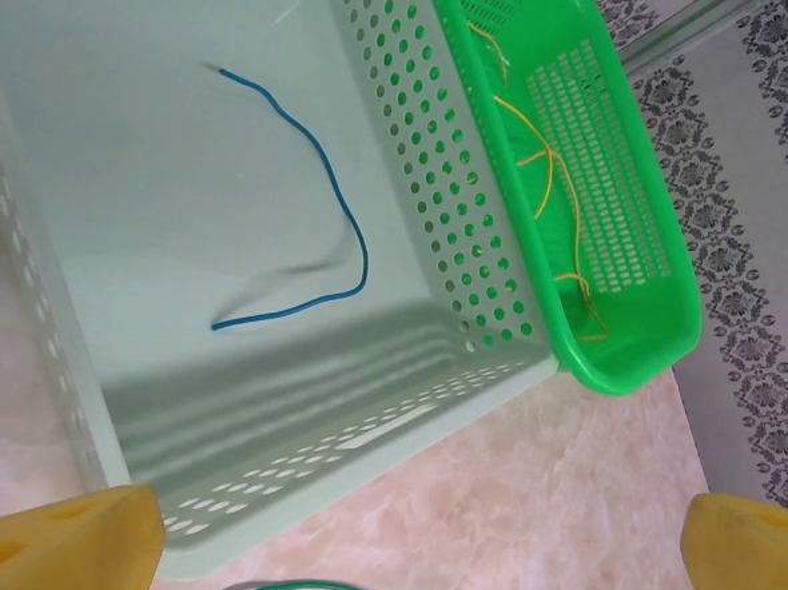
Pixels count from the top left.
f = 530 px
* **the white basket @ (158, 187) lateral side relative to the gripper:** left
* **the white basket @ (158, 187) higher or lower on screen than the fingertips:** higher
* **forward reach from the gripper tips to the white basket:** 20 centimeters
